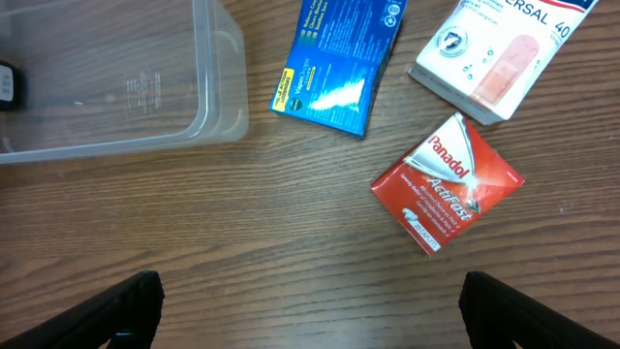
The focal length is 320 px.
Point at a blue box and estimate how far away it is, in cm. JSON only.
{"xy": [347, 28], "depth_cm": 24.6}
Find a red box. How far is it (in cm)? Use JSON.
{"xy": [450, 178], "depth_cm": 23.4}
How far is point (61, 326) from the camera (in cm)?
6.1
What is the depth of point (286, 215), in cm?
29.0
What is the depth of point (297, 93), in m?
0.254
